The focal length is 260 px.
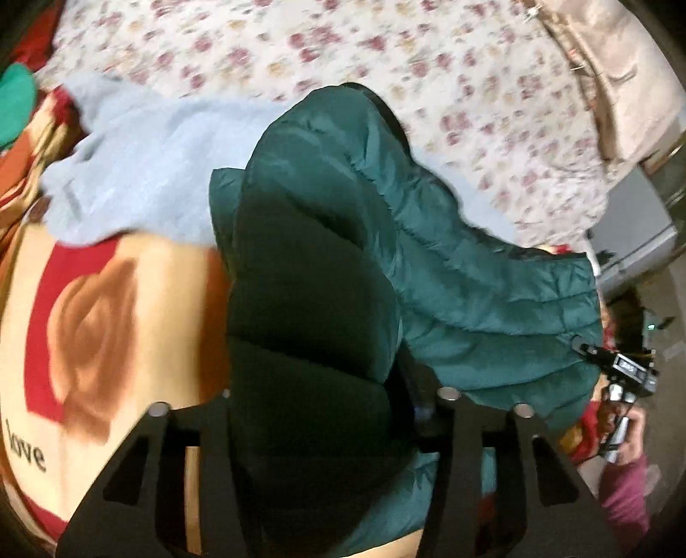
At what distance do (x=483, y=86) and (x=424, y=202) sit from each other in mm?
358

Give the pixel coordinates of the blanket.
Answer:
(107,309)

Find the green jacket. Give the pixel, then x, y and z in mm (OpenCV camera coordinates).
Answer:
[450, 274], at (73, -4, 164)

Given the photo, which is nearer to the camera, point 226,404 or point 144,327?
point 226,404

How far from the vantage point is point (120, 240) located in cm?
16.6

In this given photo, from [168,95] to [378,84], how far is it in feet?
0.946

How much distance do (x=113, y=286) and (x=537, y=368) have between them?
34.5 centimetres

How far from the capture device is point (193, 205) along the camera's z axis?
0.641 ft

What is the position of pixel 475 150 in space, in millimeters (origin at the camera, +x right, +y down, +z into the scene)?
(235, -227, 376)

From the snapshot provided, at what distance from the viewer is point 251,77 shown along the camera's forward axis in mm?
251

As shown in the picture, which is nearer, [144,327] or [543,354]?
[144,327]

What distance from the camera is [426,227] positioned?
0.168 metres

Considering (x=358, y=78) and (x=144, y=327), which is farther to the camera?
(x=358, y=78)

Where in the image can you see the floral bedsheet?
[343, 51]

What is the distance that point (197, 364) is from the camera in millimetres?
155

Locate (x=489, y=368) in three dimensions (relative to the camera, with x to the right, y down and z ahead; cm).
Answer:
(9.6, 5.5, 14.4)

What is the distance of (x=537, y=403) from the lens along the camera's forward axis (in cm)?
15.1

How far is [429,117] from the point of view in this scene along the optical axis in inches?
13.00

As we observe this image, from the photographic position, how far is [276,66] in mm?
251

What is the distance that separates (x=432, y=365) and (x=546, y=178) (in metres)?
0.631
